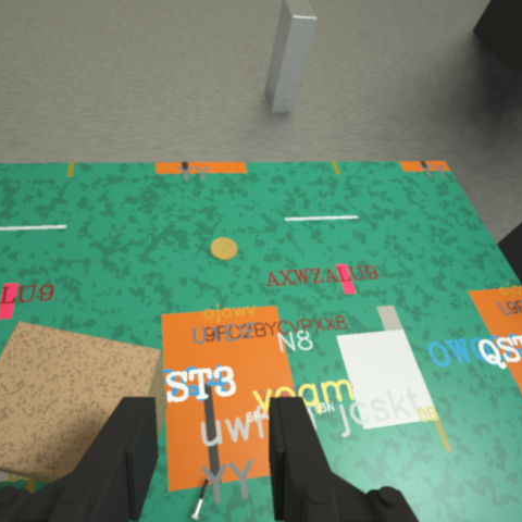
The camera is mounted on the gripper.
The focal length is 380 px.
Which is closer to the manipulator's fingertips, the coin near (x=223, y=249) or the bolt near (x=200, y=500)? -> bolt
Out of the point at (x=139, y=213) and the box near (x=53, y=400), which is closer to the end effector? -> box near (x=53, y=400)
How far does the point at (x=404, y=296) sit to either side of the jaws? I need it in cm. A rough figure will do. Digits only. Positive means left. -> -14
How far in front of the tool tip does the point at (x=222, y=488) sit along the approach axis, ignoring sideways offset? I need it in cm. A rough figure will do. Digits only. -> 8
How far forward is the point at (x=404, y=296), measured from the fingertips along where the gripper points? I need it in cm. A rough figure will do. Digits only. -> 19
